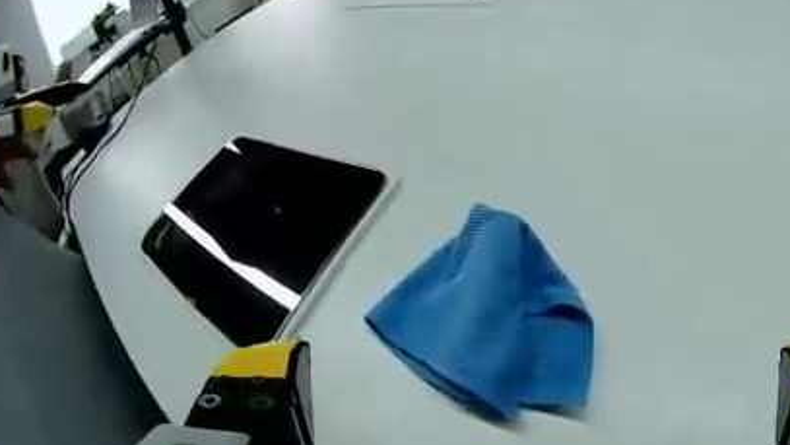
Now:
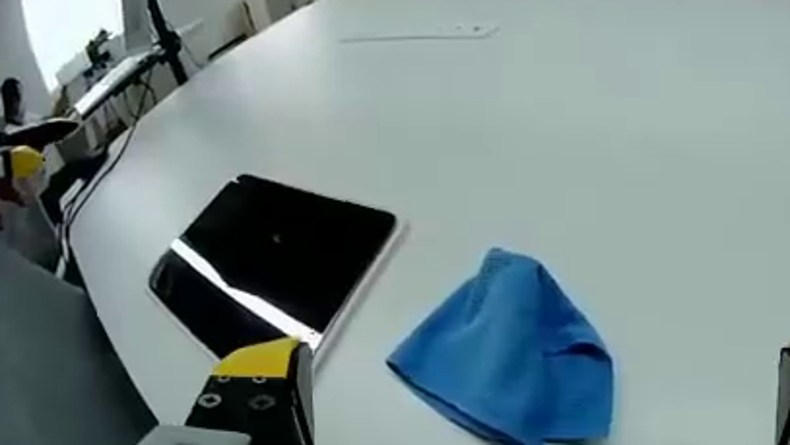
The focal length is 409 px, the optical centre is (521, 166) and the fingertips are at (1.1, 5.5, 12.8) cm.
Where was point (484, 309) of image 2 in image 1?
[465, 267]
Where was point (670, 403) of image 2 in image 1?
[653, 372]
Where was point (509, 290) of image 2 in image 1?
[491, 247]
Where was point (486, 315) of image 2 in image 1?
[466, 273]
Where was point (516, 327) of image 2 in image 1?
[496, 286]
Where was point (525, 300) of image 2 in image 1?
[506, 258]
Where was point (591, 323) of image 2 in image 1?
[572, 284]
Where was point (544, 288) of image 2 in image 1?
[527, 247]
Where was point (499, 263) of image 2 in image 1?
[482, 218]
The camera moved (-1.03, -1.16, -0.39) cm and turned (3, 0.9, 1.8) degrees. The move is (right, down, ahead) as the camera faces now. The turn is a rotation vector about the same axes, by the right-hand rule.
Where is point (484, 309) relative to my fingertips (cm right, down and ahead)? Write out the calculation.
In image 1: (465, 267)
Lens distortion: small
Without the rotation = (465, 267) rotated by (-3, -0.9, -1.8) degrees = (461, 292)
Parallax in x = 461 - 484 = -23 px
Pixels from centre = 461 - 521 = -60 px
Depth = (focal length * move right - pixels from centre * move ahead) / parallax = (409 * (-1.03) - (-60) * (-0.39)) / (-23) = (-421.27 - 23.4) / (-23) = -444.67 / (-23) = 19.3 cm
Right of the camera: about -1.8 cm
Down from the camera: about 7.1 cm
Offset = (right, down, depth) - fingertips = (-1.8, 7.1, 19.3) - (1.1, 5.5, 12.8) = (-2.9, 1.6, 6.5) cm
Between the fingers? no
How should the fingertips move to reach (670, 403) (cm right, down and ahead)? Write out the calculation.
In image 1: (653, 372)
Lens distortion: too large to triangulate
Depth by eye: about 16.3 cm
Right of the camera: about 7.1 cm
Down from the camera: about 11.3 cm
Offset = (right, down, depth) - fingertips = (7.1, 11.3, 16.3) - (1.1, 5.5, 12.8) = (6.0, 5.8, 3.5) cm
Between the fingers? no
